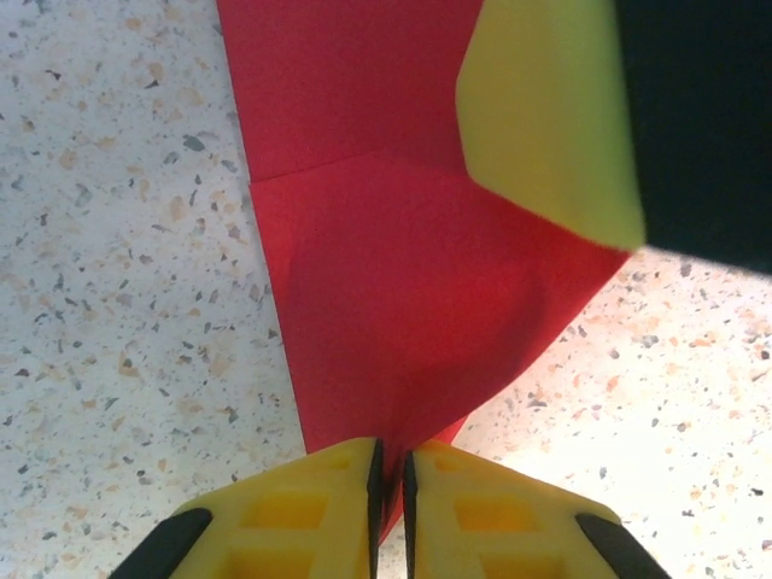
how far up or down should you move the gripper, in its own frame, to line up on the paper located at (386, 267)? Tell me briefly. Move the gripper 30 mm up.
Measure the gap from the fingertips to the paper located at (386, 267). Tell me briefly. About 40 mm.
